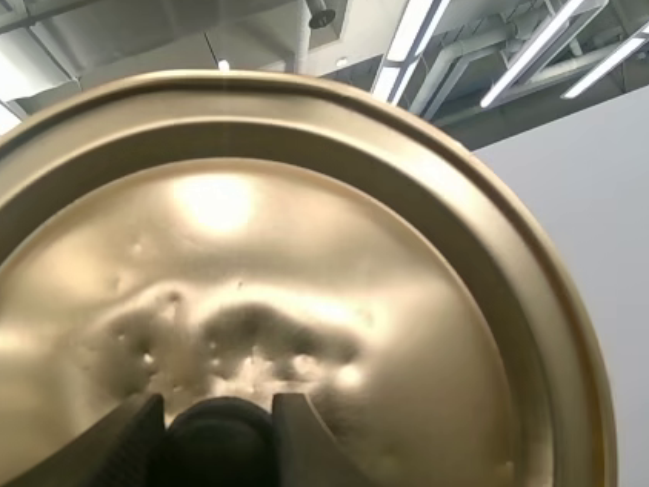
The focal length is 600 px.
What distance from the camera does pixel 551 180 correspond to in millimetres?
569

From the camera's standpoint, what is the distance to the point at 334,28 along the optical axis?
349.0 cm

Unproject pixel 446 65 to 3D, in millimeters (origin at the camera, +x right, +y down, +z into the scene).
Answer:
(870, -1281, 4423)

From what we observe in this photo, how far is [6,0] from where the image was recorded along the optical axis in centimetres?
216.1

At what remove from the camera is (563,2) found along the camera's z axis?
3.328 metres

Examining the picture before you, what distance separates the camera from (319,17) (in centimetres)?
323.5

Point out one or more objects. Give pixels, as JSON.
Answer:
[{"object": "golden lid", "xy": [226, 258]}]

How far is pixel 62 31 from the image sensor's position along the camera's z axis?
2.372m

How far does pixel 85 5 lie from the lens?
2.292 metres

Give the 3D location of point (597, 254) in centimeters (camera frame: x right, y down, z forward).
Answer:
(23.7, 1.0, 54.1)

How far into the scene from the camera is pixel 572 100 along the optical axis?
4969 mm
